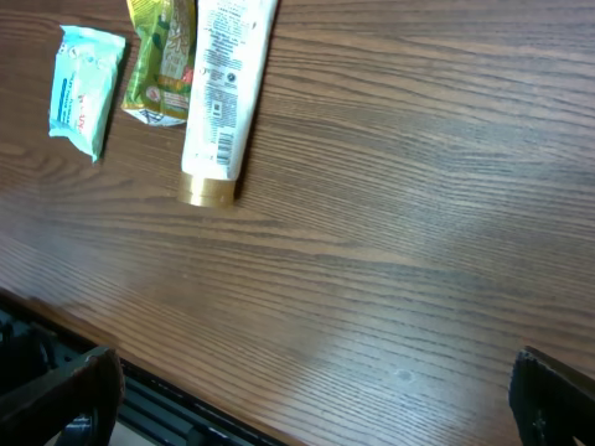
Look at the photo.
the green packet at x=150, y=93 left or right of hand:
Left
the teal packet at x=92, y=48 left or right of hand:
Left
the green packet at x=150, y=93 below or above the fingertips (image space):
Above
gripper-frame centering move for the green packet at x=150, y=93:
14.4 cm to the left and 2.8 cm up
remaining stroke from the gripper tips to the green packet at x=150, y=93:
29.0 cm
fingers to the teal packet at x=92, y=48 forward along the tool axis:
37.3 cm
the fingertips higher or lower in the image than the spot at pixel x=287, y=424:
Higher
